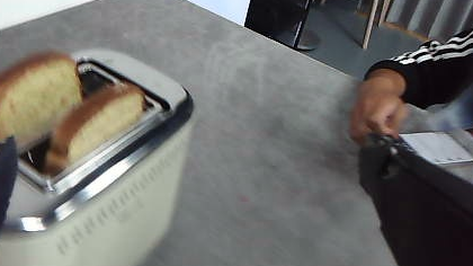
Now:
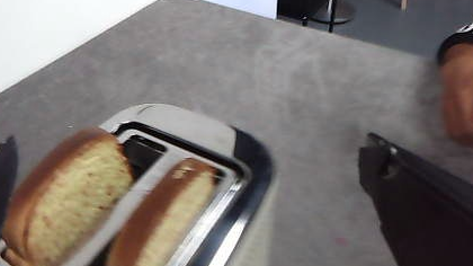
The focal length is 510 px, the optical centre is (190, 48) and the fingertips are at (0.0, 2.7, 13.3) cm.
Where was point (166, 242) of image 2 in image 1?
[98, 135]
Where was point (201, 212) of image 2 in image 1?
[128, 127]
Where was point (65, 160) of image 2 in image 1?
[35, 63]
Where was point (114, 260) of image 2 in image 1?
[57, 133]
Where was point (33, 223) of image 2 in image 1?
[2, 103]
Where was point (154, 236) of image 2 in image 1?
[90, 123]
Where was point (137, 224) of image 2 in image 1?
[80, 112]
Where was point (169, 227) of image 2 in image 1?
[103, 123]
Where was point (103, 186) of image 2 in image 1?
[58, 96]
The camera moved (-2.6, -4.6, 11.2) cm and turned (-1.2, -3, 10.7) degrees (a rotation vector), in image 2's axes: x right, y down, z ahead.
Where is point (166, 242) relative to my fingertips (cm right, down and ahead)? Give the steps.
Match in image 1: (98, 135)
Lens distortion: small
Corrected for the turn = (98, 135) rotated by (1.2, 3, -10.7) degrees = (142, 136)
Disparity in y = 136 - 242 = -106 px
Pixels from centre = 136 - 48 = 88 px
Depth = (focal length * move down - pixels from centre * move ahead) / disparity = (510 * (-4.6) - 88 * 11.2) / (-106) = (-2346 - 985.6) / (-106) = -3331.6 / (-106) = 31.4 cm
Right of the camera = (x - centre x) * depth / focal length = (166 - 190) * 31.4 / 510 = -1.5 cm
Down from the camera = (y - centre y) * depth / focal length = (242 - 48) * 31.4 / 510 = 11.9 cm
From the fingertips = (right, down, depth) - fingertips = (-1.5, 11.9, 31.4) - (0.0, 2.7, 13.3) = (-1.5, 9.2, 18.1) cm
If I closed now, would that point be between the fingertips? no
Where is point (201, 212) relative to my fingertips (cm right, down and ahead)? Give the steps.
Match in image 1: (128, 127)
Lens distortion: small
Corrected for the turn = (128, 127) rotated by (1.2, 3, -10.7) degrees = (170, 123)
Disparity in y = 123 - 212 = -89 px
Pixels from centre = 123 - 48 = 75 px
Depth = (focal length * move down - pixels from centre * move ahead) / disparity = (510 * (-4.6) - 75 * 11.2) / (-89) = (-2346 - 840) / (-89) = -3186 / (-89) = 35.8 cm
Right of the camera = (x - centre x) * depth / focal length = (201 - 190) * 35.8 / 510 = 0.8 cm
Down from the camera = (y - centre y) * depth / focal length = (212 - 48) * 35.8 / 510 = 11.5 cm
From the fingertips = (right, down, depth) - fingertips = (0.8, 11.5, 35.8) - (0.0, 2.7, 13.3) = (0.8, 8.8, 22.5) cm
If I closed now, would that point be between the fingertips? no
